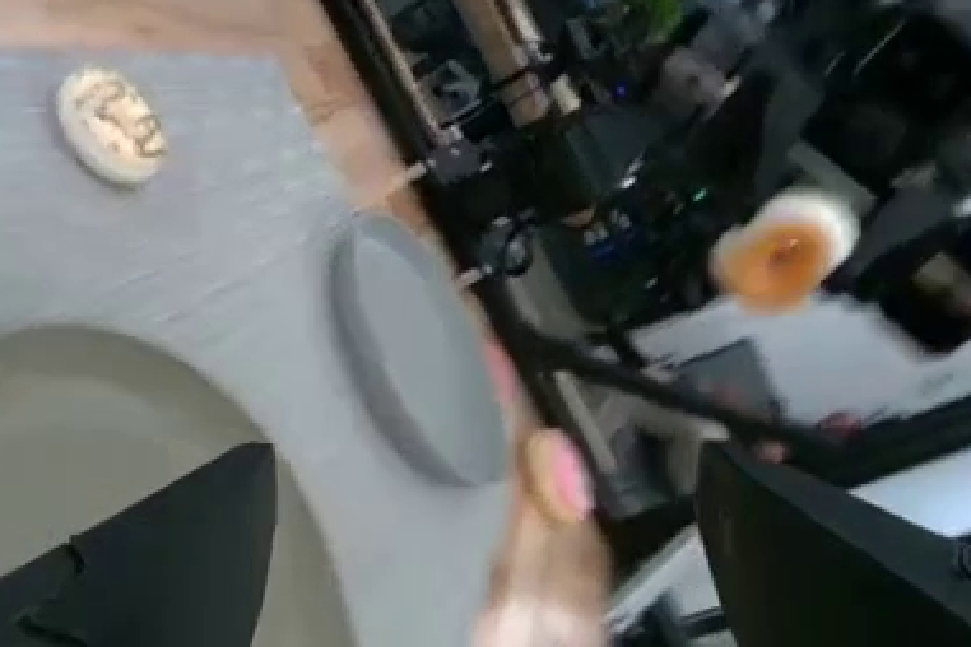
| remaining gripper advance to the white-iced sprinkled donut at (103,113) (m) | 0.244 |
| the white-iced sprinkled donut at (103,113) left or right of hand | left |
